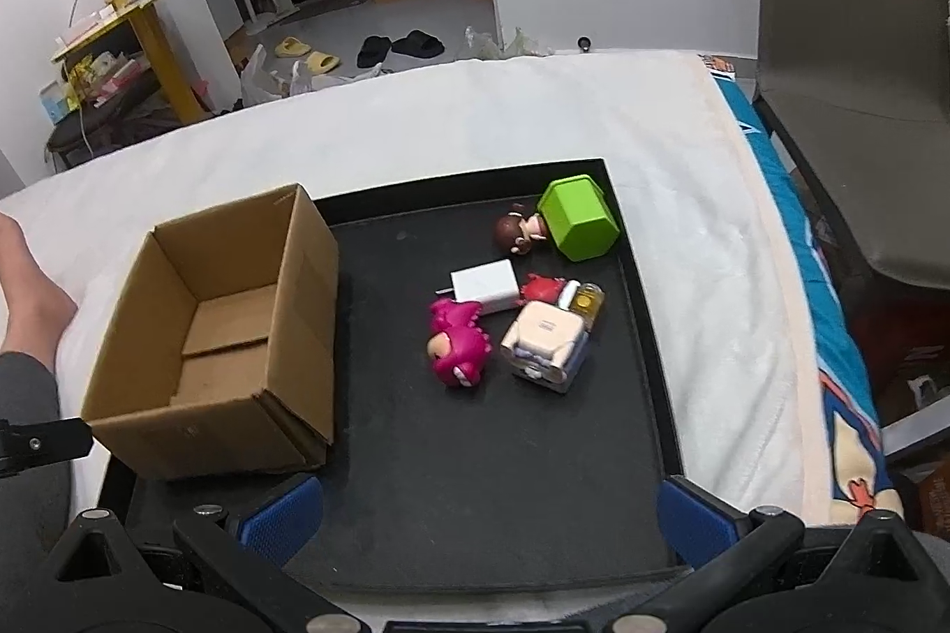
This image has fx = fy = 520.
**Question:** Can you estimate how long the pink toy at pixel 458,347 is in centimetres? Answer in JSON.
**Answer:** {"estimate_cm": 6.1}

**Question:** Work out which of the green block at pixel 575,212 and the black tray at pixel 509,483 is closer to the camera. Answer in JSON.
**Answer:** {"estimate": "black tray"}

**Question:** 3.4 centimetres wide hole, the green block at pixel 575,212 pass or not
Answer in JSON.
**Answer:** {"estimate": false}

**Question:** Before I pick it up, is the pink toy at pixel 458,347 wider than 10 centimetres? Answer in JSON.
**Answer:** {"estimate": false}

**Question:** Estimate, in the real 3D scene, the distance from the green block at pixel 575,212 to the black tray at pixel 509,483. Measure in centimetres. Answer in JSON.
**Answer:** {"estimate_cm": 20.7}

